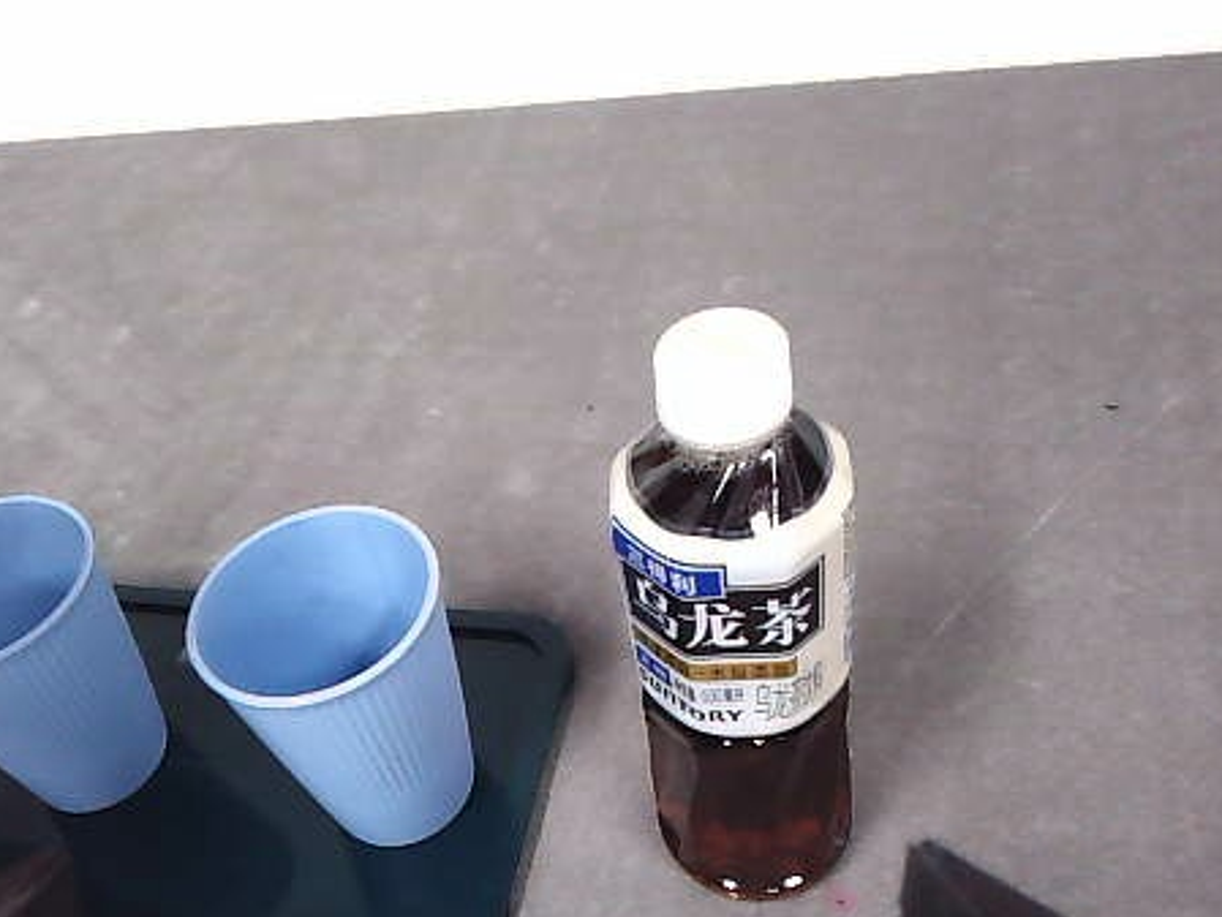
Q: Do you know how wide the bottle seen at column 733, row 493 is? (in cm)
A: 5.4 cm
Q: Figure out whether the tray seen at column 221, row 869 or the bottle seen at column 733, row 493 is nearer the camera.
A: The bottle
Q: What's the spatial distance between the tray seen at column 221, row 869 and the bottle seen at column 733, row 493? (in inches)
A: 10.2 in
